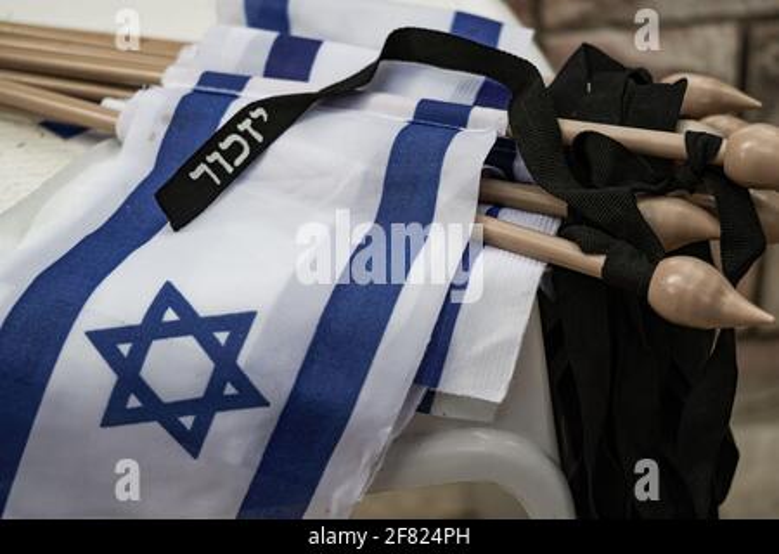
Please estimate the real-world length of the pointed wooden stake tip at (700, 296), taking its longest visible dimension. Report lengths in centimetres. ~7.0 centimeters
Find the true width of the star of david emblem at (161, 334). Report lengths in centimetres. ~9.0 centimeters
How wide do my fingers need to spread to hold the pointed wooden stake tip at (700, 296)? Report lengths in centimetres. ~3.5 centimeters
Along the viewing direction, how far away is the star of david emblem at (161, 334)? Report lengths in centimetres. ~87.0 centimeters
